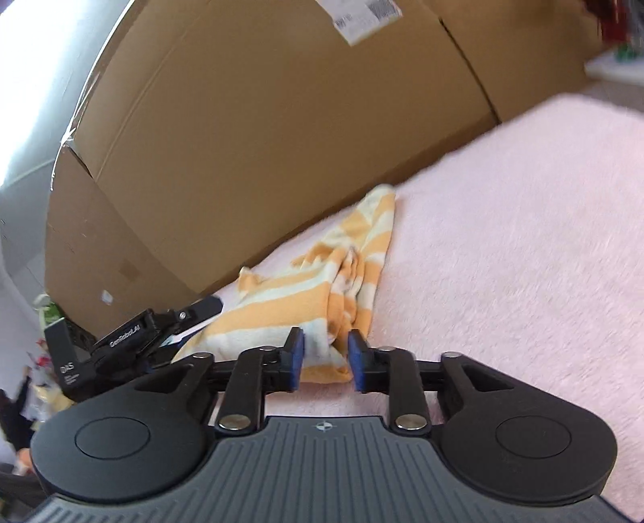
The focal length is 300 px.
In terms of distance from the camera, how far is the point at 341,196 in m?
0.450

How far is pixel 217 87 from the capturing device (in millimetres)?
363

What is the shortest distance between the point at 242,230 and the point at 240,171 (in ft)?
0.373

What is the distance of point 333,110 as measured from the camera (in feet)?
1.200

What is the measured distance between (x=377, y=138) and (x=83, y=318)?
1204 mm

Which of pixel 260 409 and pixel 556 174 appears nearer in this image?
pixel 260 409

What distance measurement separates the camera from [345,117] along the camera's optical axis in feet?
1.210

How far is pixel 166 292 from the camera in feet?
2.281

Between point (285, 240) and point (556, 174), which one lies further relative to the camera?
point (285, 240)

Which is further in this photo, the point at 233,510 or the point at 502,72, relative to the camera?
the point at 502,72

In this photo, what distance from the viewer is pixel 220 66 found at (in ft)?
1.119

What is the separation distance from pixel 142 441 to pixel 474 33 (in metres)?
0.457

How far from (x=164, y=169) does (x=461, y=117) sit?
19.12 inches

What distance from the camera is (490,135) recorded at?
1.122ft

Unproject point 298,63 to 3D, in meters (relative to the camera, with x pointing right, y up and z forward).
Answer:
(-0.030, 0.266, 0.329)

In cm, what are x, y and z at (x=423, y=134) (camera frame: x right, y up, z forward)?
(13.9, 18.1, 36.6)

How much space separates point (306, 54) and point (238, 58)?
0.095 meters

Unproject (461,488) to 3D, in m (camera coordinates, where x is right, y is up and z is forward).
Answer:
(0.024, -0.038, 0.038)

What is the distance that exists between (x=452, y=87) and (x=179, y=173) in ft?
1.469

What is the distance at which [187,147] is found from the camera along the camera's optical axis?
43.2 centimetres

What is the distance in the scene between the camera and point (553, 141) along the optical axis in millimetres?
236

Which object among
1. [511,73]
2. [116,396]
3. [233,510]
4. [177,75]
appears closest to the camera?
[233,510]

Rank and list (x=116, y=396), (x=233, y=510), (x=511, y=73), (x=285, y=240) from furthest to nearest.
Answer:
1. (x=285, y=240)
2. (x=511, y=73)
3. (x=116, y=396)
4. (x=233, y=510)
